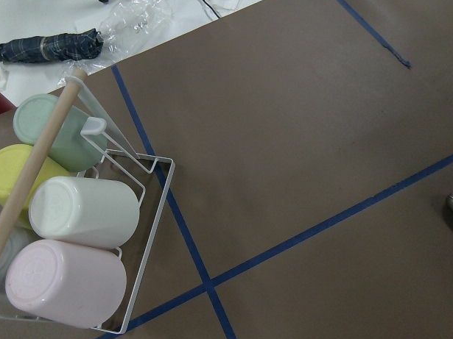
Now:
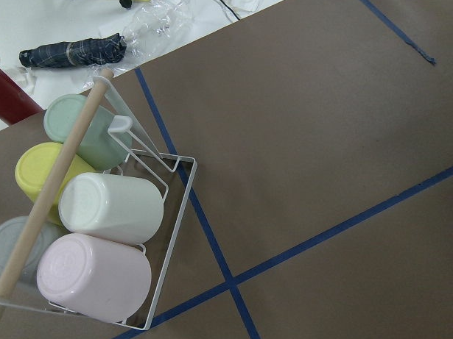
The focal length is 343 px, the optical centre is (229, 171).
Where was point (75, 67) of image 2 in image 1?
[49, 62]
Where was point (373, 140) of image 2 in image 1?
[350, 141]
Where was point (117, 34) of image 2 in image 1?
[93, 30]
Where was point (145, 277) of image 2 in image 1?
[120, 282]
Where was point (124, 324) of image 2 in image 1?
[99, 328]
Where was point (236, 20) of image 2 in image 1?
[215, 18]
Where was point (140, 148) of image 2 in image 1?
[116, 148]
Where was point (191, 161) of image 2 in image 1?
[168, 162]
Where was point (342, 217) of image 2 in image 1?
[318, 218]
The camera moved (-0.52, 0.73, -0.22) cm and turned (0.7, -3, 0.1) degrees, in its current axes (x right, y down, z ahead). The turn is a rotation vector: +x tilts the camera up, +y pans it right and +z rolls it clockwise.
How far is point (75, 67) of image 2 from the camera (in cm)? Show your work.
In image 1: (49, 62)
Lens distortion: small
With the camera's turn undone = (49, 62) rotated by (-0.7, 3, -0.1) degrees = (72, 70)
Disparity in x = 72 − 75 = -3 px, too small to triangulate
Estimated depth ≈ 75.7 cm
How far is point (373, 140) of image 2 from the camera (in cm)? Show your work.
In image 1: (350, 141)
Lens distortion: small
With the camera's turn undone = (350, 141) rotated by (-0.7, 3, -0.1) degrees = (370, 144)
Disparity in y = 144 − 140 = 4 px, too small to triangulate
Estimated depth ≈ 46.7 cm
